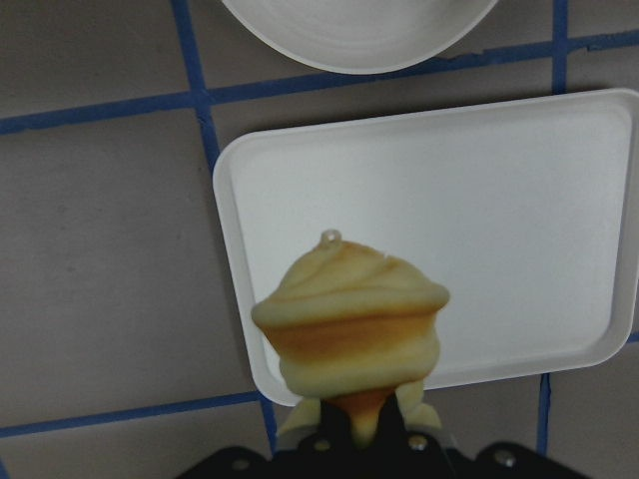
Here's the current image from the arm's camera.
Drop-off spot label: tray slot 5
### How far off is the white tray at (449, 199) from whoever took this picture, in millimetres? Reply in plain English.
Along the camera's viewing axis, the white tray at (449, 199) is 337 mm out.

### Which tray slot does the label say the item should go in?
The label says it should go in tray slot 5.

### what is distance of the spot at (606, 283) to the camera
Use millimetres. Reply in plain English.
The spot at (606, 283) lies at roughly 370 mm from the camera.

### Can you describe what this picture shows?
A gripper holds a soft-looking yellow and brown object shaped like a swirled treat over a white rectangular tray, with part of a round white dish above it and blue lines across a grey-brown surface.

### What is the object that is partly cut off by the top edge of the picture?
A round white dish

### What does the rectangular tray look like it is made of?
It looks like it is made of smooth white plastic.

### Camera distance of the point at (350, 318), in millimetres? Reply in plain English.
In camera coordinates, the point at (350, 318) has a depth of 130 mm.

